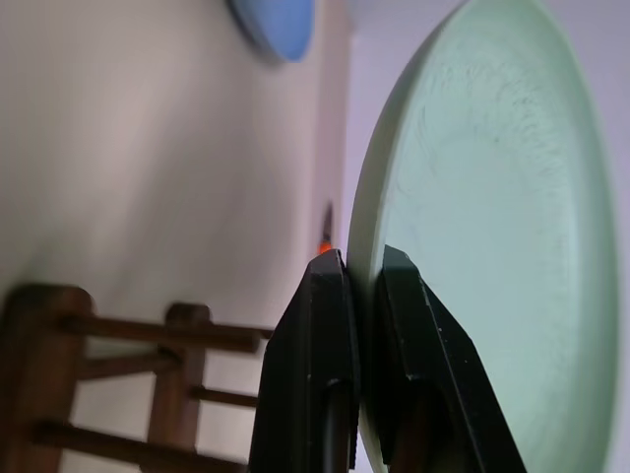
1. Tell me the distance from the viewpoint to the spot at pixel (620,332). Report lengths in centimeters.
Its depth is about 19.0 centimeters.
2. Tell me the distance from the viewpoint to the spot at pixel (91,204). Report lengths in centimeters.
Its depth is about 17.9 centimeters.
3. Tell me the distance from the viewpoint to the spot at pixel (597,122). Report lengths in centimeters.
Its depth is about 18.5 centimeters.
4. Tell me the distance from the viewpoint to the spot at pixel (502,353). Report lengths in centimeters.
Its depth is about 16.6 centimeters.
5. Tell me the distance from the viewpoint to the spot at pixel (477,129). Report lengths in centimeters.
Its depth is about 14.7 centimeters.
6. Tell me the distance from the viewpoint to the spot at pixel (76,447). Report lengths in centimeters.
Its depth is about 13.7 centimeters.
